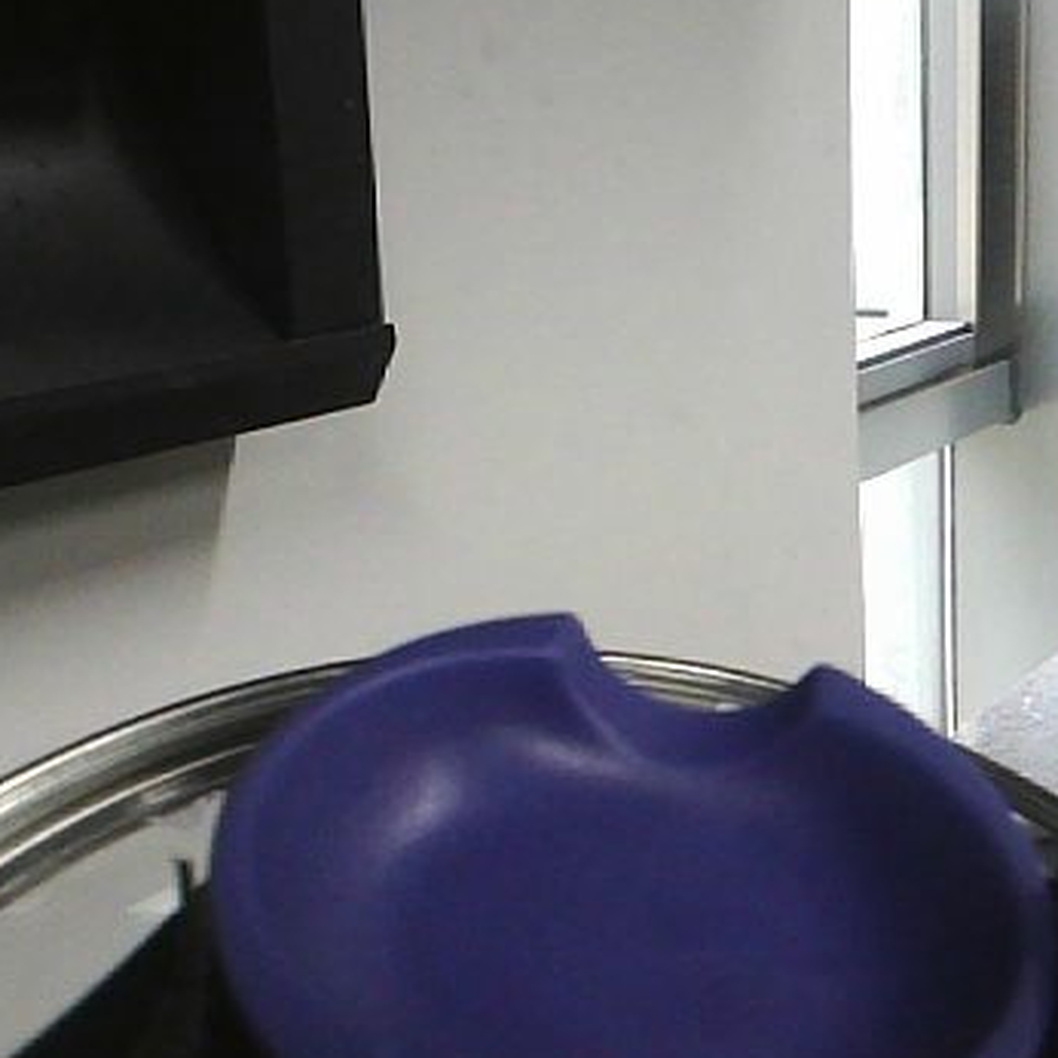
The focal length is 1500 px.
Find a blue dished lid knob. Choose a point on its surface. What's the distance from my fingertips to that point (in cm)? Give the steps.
Where the fingertips would meet: pixel (647, 976), depth ≈ 11.6 cm
Blue dished lid knob: pixel (634, 973), depth ≈ 10.9 cm
Ahead = object depth - fingertip depth = 10.9 - 11.6 = -0.7 cm
Right of the fingertips ≈ -0.1 cm
Down from the fingertips ≈ -0.2 cm
Distance = √(ahead² + right² + down²) = √((-0.7)² + (-0.1)² + (-0.2)²) = 0.7 cm
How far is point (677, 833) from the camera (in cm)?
12.1
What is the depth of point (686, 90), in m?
0.631
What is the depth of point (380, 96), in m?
0.504
